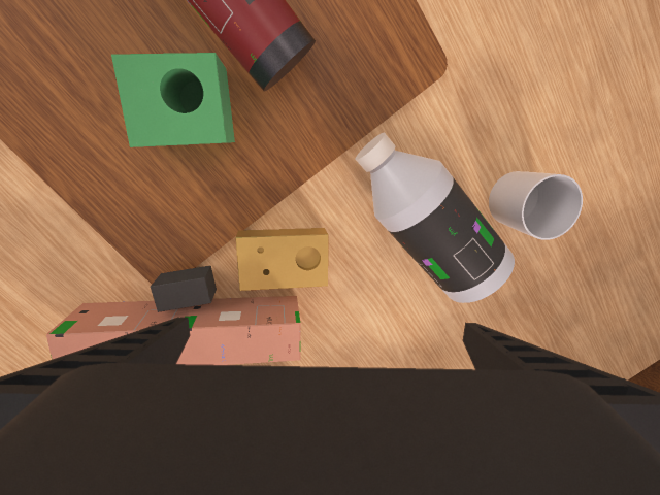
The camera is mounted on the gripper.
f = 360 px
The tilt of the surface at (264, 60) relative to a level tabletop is 32 deg.
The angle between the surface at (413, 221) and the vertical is 60 deg.
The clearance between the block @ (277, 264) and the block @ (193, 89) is 74 mm.
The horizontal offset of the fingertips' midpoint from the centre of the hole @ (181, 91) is 121 mm.
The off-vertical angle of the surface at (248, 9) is 86 deg.
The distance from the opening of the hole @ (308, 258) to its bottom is 6 mm.
